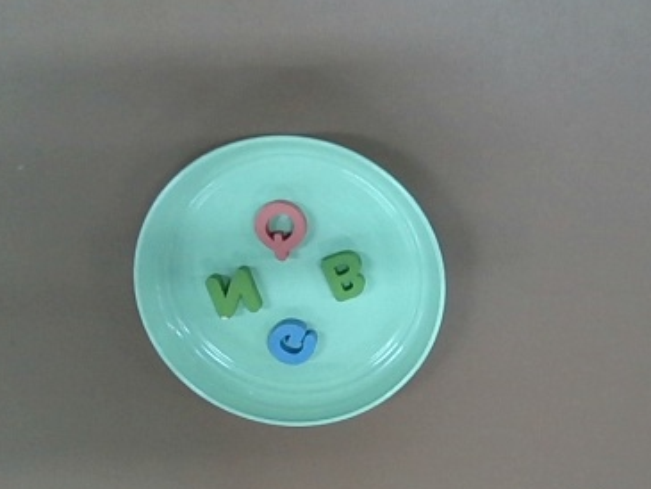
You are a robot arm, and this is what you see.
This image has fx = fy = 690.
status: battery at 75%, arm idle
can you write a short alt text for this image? four colorful toy letters on a pale green plate, set on a plain grayish-brown surface.
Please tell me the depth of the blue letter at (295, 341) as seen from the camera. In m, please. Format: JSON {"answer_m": 0.477}
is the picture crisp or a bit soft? it's a bit soft and low-res, but you can still make out the objects.
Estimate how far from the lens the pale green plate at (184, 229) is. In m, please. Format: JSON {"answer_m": 0.460}
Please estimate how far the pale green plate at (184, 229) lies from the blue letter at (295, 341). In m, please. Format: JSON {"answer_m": 0.105}
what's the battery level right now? the battery is at 75%.
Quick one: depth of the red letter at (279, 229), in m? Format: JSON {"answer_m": 0.456}
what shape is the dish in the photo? the dish is round.
